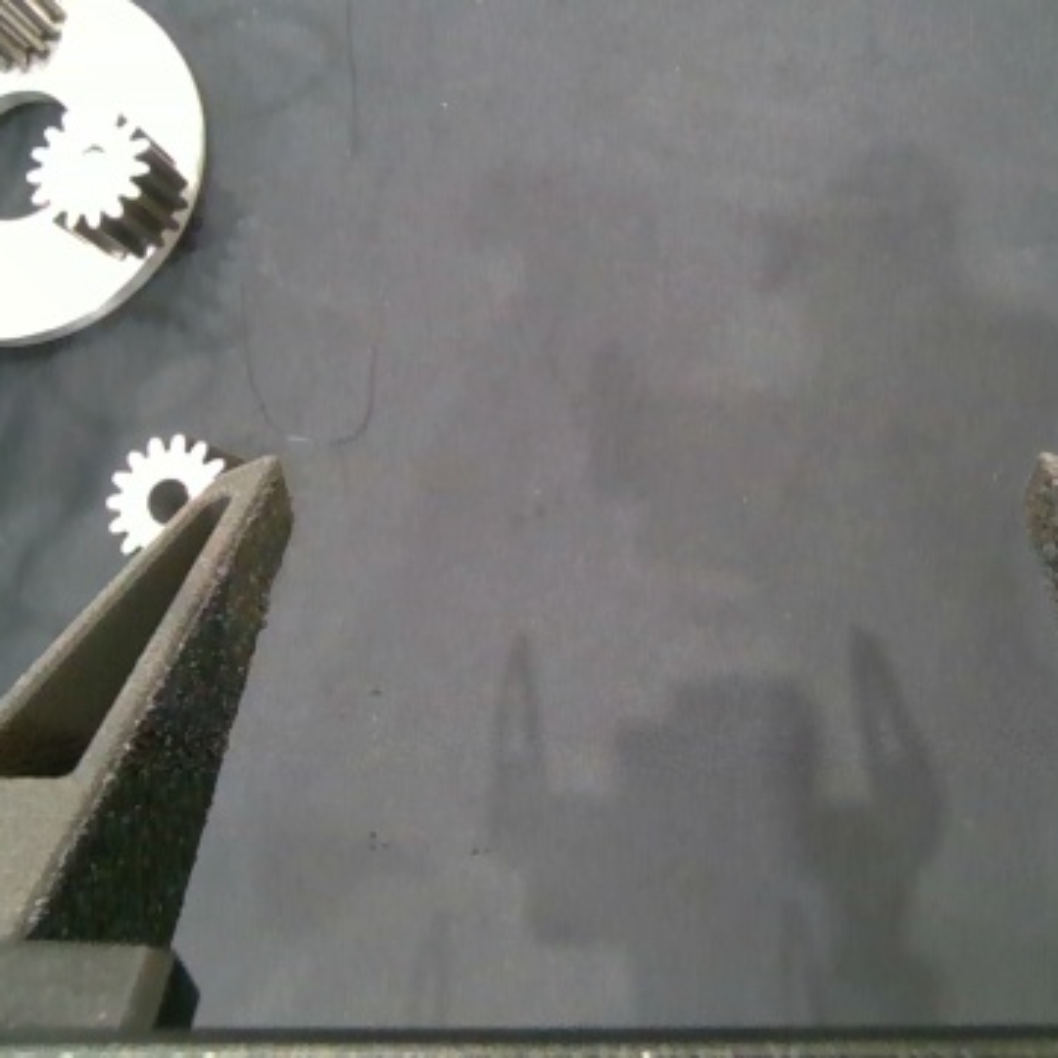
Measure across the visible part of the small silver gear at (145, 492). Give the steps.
Actual span ≈ 3.9 cm
Endpoints: (108, 528), (200, 441)
Span in the image = √((200 - 108)² + (528 - 441)²) = 127 px
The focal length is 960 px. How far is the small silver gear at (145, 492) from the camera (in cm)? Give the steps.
Distance = focal length · actual span / span in the image = 960 · 3.9 / 127 = 29.5 cm
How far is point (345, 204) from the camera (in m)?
0.330
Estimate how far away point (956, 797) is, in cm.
27.4
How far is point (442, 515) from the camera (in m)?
0.309
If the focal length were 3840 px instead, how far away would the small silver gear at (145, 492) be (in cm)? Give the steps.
Distance = focal length · actual span / span in the image = 3840 · 3.9 / 127 = 117.9 cm
